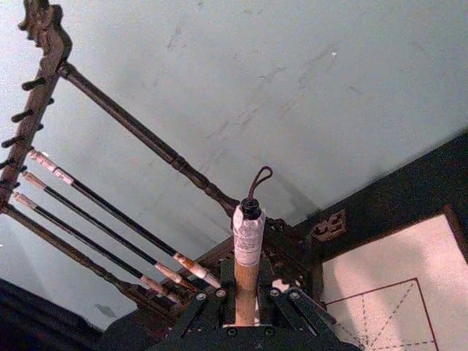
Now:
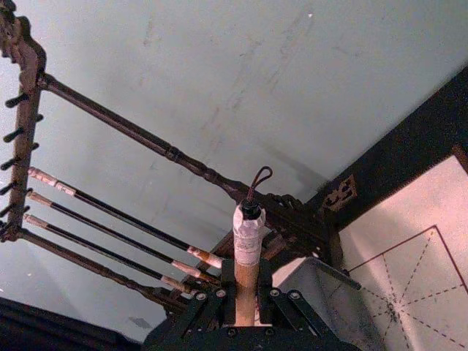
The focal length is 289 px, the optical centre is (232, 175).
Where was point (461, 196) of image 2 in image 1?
[445, 255]
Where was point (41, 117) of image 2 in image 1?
[52, 101]
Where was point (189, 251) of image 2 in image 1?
[175, 257]
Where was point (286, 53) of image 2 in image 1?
[304, 83]
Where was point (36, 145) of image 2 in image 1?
[41, 126]
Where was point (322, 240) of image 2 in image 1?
[306, 270]
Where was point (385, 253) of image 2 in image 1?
[364, 294]
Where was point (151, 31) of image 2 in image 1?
[177, 36]
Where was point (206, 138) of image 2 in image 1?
[210, 147]
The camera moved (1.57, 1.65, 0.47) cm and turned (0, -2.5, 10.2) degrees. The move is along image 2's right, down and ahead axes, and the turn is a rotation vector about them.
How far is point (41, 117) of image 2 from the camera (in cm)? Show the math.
Match in image 1: (52, 101)
Lens distortion: small
Without the rotation = (52, 101) rotated by (0, 2.5, -10.2) degrees = (59, 134)
Shift in x = 59 − 41 = 18 px
Pixels from centre = 59 − 232 = -173 px
Depth = (focal length × move right − pixels from centre × move ahead) ÷ shift = (289 × 1.57 − (-173) × 0.47) ÷ 18 = (453.73 − (-81.31)) ÷ 18 = 535.04 ÷ 18 = 29.7 cm
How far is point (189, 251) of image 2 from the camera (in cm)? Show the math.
Match in image 1: (175, 257)
Lens distortion: small
Without the rotation = (175, 257) rotated by (0, 2.5, -10.2) degrees = (203, 264)
Shift in x = 203 − 189 = 14 px
Pixels from centre = 203 − 232 = -29 px
Depth = (focal length × move right − pixels from centre × move ahead) ÷ shift = (289 × 1.57 − (-29) × 0.47) ÷ 14 = (453.73 − (-13.63)) ÷ 14 = 467.36 ÷ 14 = 33.4 cm
